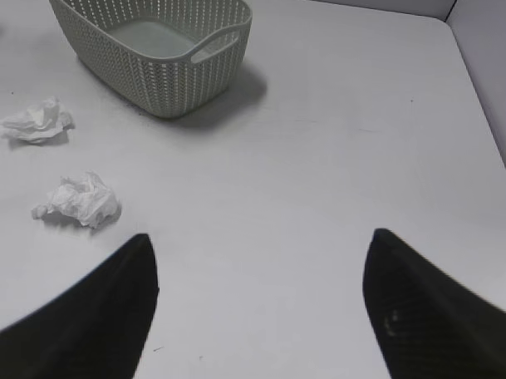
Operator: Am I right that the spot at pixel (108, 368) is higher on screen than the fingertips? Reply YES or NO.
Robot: NO.
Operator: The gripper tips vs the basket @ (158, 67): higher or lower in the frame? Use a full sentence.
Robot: In the frame, the gripper tips appear lower than the basket @ (158, 67).
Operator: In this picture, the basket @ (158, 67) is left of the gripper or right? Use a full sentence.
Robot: The basket lies to the gripper's left.
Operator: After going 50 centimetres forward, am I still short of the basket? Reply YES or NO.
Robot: NO
